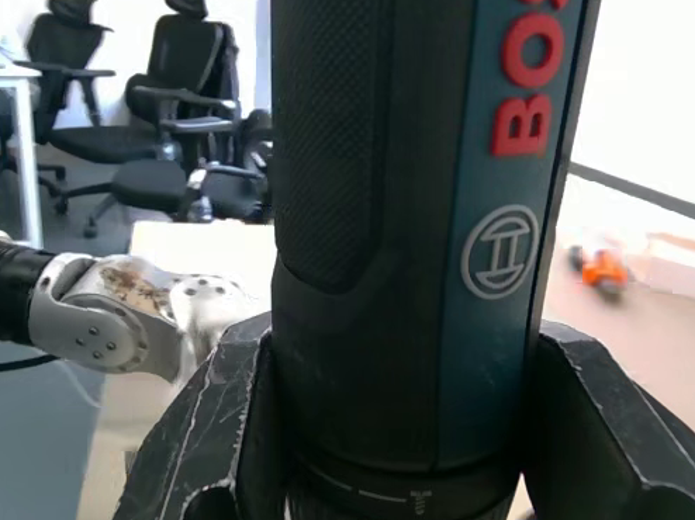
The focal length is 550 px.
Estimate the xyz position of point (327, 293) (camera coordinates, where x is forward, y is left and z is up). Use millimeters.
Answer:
(64, 2, -4)

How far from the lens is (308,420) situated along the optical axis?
0.074 meters

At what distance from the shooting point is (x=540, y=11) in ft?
0.179

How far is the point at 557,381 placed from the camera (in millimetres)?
73

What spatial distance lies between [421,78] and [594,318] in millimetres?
561

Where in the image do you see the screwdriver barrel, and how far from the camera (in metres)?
(421, 187), 0.057 metres

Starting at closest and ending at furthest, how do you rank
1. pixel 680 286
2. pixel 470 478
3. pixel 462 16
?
pixel 462 16 → pixel 470 478 → pixel 680 286

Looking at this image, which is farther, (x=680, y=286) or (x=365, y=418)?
(x=680, y=286)

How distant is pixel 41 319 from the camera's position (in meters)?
0.295

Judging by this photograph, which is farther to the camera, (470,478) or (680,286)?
(680,286)

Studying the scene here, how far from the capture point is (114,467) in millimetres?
300

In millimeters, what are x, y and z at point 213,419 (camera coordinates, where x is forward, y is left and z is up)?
(64, 15, -18)

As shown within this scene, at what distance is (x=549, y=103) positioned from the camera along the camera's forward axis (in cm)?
5.8

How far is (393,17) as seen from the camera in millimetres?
53

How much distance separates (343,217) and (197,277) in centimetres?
26.9

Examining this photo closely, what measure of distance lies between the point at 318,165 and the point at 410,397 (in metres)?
0.029

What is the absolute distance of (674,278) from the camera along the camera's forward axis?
0.637 m
